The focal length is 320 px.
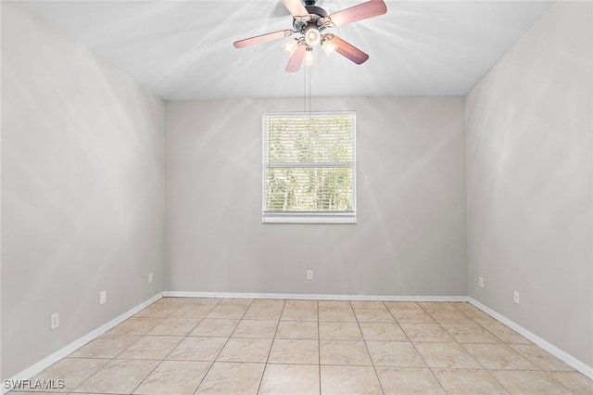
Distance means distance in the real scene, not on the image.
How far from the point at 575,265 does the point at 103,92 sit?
4115 mm

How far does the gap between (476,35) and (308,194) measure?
242 cm

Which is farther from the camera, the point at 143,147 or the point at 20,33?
the point at 143,147

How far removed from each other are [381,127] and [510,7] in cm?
188

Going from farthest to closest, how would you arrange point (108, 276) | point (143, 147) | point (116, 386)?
point (143, 147) → point (108, 276) → point (116, 386)

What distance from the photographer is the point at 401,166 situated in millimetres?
4047

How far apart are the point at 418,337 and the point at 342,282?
1.29 m

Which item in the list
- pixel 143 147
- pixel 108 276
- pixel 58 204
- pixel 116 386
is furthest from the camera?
pixel 143 147

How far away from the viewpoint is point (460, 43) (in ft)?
9.11

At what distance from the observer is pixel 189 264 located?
13.7 ft

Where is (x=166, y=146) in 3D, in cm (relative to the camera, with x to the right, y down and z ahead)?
(-172, -68, 425)

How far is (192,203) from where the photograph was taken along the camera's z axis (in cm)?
420

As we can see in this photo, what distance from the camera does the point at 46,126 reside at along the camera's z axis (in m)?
2.40

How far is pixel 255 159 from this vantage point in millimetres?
4160

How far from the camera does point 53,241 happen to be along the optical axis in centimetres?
245

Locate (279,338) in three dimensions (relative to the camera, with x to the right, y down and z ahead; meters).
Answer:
(-0.15, 1.25, 2.83)

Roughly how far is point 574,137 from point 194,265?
4.01 meters

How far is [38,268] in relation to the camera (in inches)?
91.0

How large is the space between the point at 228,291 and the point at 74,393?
218 cm

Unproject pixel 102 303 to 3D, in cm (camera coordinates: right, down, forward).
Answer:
(-181, 99, 299)

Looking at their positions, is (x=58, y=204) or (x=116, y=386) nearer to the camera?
(x=116, y=386)

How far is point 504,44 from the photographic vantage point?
285 centimetres

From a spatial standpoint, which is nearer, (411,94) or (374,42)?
(374,42)
